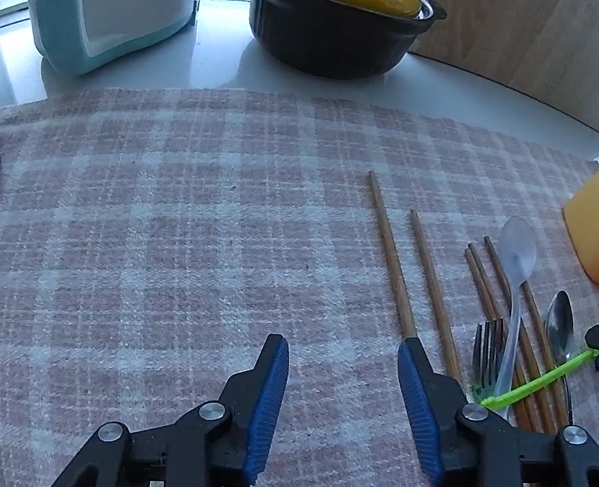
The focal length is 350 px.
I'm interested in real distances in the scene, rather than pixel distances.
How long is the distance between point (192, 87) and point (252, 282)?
0.527 ft

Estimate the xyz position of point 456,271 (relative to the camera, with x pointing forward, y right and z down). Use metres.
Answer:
(0.197, 0.096, 0.017)

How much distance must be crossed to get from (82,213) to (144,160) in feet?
0.159

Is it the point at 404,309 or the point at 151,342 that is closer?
the point at 151,342

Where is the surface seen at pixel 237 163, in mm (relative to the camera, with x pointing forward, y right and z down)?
(201, -38, -47)

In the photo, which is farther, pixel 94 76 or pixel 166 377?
pixel 94 76

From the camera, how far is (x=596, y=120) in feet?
1.416

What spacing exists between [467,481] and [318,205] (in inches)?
6.42

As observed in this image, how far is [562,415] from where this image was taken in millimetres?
154

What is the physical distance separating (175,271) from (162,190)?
5.0cm

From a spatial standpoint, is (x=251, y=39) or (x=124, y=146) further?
(x=251, y=39)

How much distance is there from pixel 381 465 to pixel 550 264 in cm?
20.6

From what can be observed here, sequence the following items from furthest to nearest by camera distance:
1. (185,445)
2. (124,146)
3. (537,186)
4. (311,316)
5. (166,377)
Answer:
(537,186)
(124,146)
(311,316)
(166,377)
(185,445)

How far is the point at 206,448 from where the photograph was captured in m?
0.061

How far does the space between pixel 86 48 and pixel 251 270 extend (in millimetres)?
201

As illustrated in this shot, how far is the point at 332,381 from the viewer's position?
0.150 metres

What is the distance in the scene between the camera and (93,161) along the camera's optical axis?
0.181 meters

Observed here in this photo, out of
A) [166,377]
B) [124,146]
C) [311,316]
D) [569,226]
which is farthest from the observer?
[569,226]

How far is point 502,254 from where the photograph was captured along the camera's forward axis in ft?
0.700

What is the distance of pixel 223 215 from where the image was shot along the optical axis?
0.597 ft

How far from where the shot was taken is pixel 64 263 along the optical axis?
0.148 metres

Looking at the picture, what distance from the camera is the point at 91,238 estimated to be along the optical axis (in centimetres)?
15.8

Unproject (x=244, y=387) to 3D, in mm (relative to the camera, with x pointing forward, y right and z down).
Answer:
(83, -15, 37)
